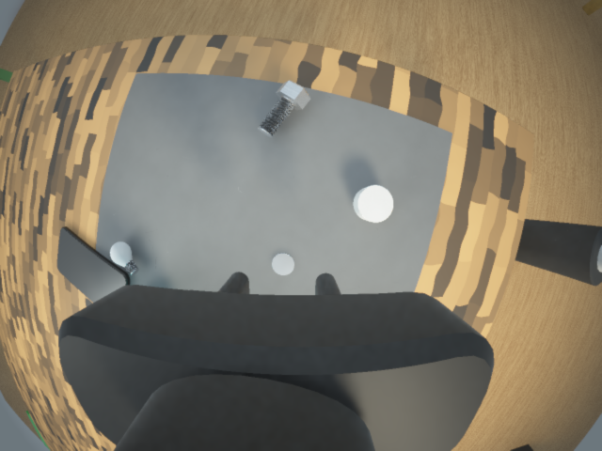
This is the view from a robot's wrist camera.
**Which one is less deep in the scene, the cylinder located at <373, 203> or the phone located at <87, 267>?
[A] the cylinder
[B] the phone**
A

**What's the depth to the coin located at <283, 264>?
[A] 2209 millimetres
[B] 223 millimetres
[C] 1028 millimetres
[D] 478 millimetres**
B

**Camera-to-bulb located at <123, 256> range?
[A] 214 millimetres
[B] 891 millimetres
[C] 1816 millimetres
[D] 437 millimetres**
A

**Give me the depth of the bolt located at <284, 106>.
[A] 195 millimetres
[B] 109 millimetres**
A

